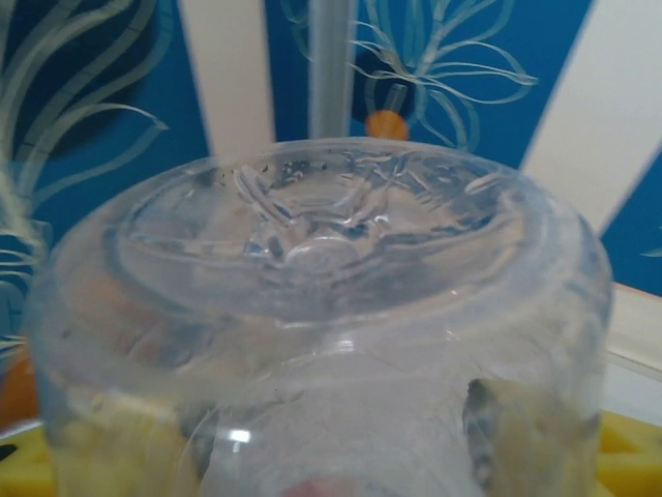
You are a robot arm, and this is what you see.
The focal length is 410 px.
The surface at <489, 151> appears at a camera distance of 20.9 inches.
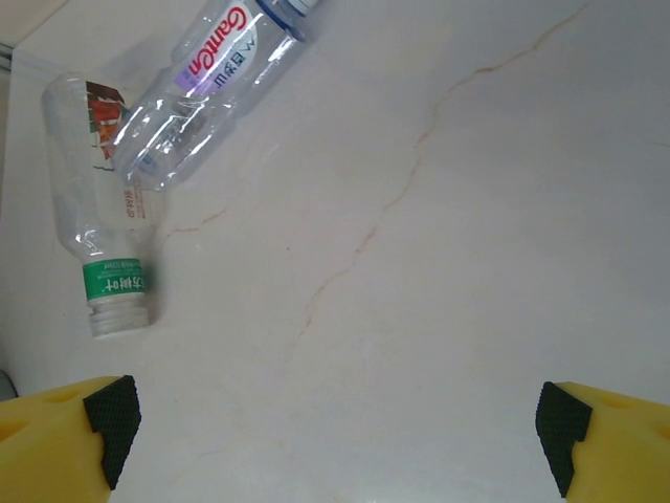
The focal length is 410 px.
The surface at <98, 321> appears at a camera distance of 11.9 inches.
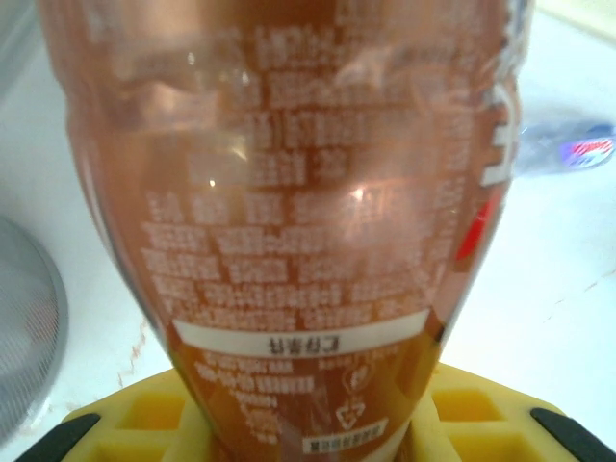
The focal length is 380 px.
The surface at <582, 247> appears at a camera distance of 15.3 inches.
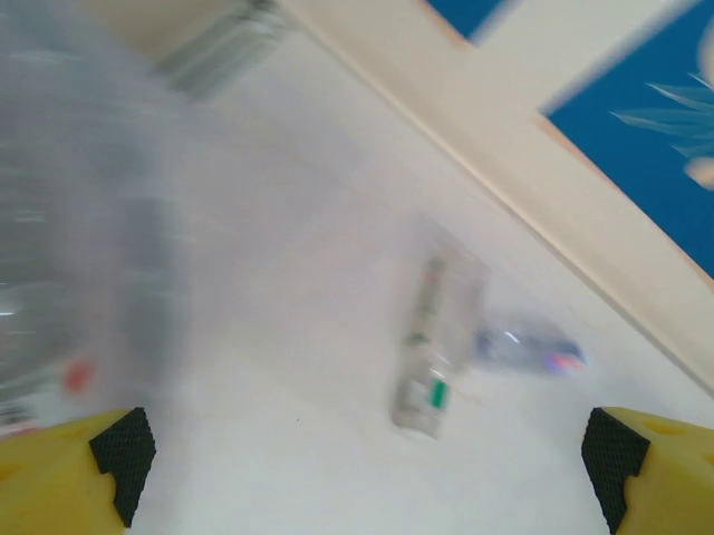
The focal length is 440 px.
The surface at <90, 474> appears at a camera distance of 3.0 inches.
